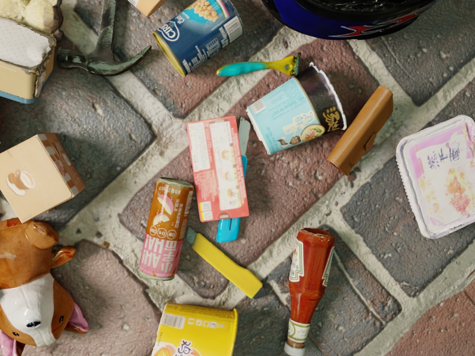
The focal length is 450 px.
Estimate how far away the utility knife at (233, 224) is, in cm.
70.9
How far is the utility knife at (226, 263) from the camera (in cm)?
72.4
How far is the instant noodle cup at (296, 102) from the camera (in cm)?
67.2
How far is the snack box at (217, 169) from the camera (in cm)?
68.6
